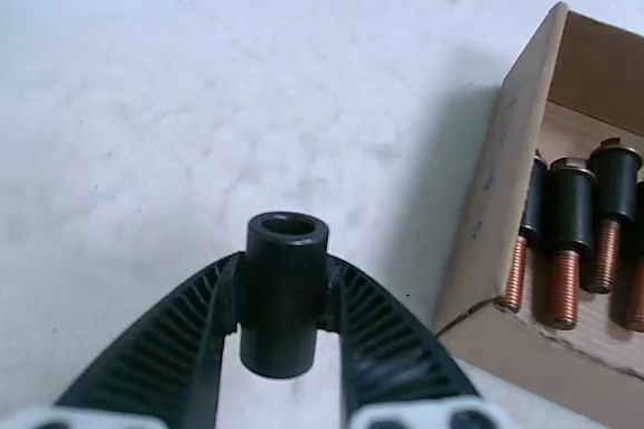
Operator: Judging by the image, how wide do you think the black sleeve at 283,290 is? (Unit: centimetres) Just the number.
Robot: 1.9
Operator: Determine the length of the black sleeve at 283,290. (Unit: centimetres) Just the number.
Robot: 4.2
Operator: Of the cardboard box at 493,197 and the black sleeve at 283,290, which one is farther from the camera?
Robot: cardboard box
